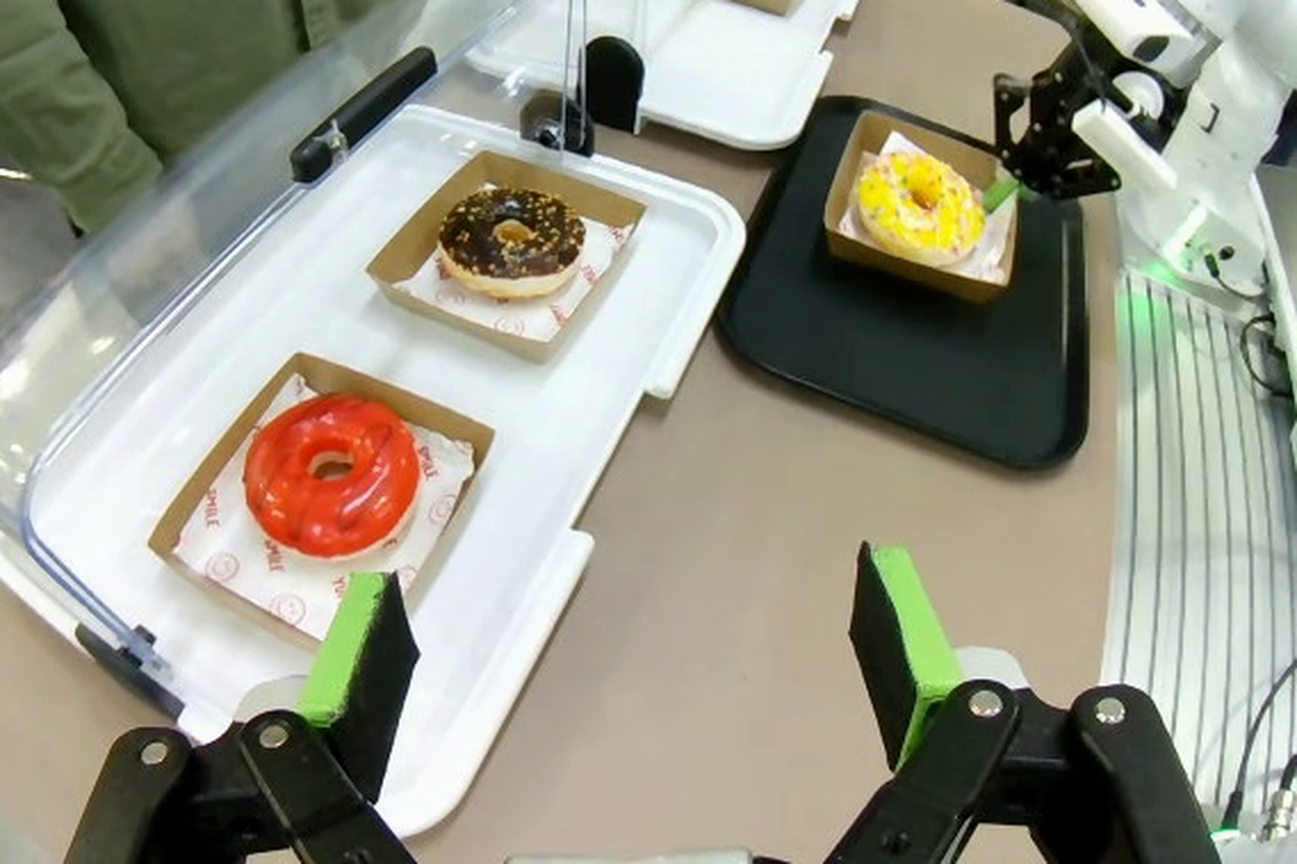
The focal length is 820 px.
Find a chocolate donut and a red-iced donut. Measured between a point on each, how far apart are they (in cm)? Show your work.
Chocolate donut: pixel (509, 242), depth ~ 51.7 cm
Red-iced donut: pixel (317, 511), depth ~ 38.6 cm
Gap across the image ~ 17.1 cm
Depth gap = 51.7 - 38.6 = 13.1 cm
Distance = sqrt(gap across the image**2 + depth gap**2) = sqrt(17.1**2 + 13.1**2) = 21.5 cm
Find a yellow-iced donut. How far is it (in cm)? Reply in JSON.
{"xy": [919, 208], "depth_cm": 53.6}
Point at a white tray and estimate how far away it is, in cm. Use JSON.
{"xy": [297, 292], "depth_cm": 52.4}
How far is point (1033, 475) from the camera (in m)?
0.463
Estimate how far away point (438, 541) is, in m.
0.403
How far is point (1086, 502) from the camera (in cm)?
45.0
